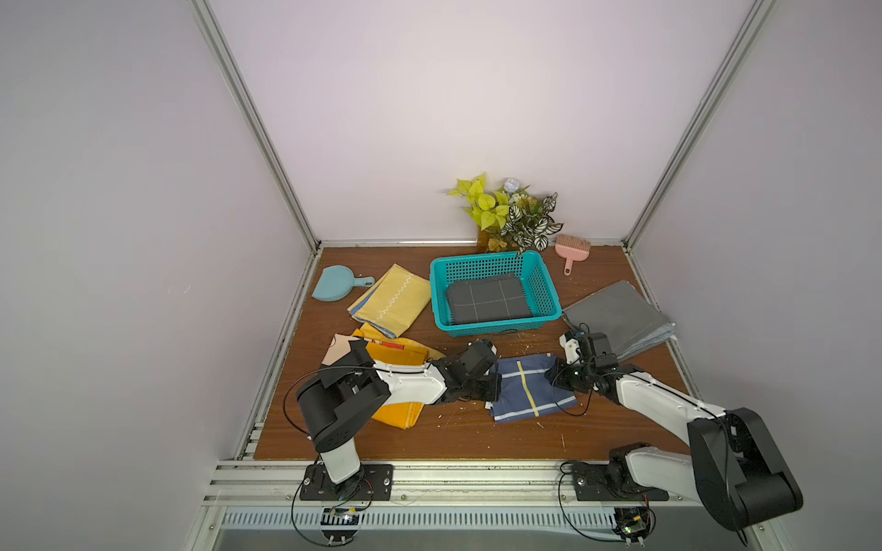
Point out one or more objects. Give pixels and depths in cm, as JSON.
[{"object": "dark grey checked pillowcase", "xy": [500, 296], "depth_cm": 106.7}, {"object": "olive yellow zigzag pillowcase", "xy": [389, 305], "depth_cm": 105.0}, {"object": "teal plastic perforated basket", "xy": [511, 290], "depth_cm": 107.5}, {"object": "artificial potted plant", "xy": [502, 229], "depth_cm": 93.2}]
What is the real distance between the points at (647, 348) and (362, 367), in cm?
83.2
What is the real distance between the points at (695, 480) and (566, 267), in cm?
76.3
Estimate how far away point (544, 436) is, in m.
0.815
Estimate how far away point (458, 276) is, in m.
1.091
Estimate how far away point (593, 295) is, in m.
1.054
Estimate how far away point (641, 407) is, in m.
0.579
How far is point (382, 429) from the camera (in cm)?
82.6
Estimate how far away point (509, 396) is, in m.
0.859
